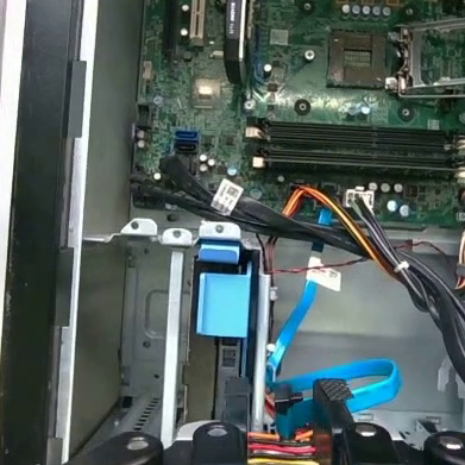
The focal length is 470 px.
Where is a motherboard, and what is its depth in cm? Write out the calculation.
Pixel: (291, 49)
Endpoints: (143, 58), (451, 77)
Span in the image = sqrt((451 - 143)**2 + (77 - 58)**2) = 309 px
Real span ~ 22.0 cm
Depth = focal length * real span / span in the image = 470 * 22.0 / 309 = 33.5 cm
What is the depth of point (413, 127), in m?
0.340
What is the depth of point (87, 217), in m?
0.210
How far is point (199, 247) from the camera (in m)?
0.204
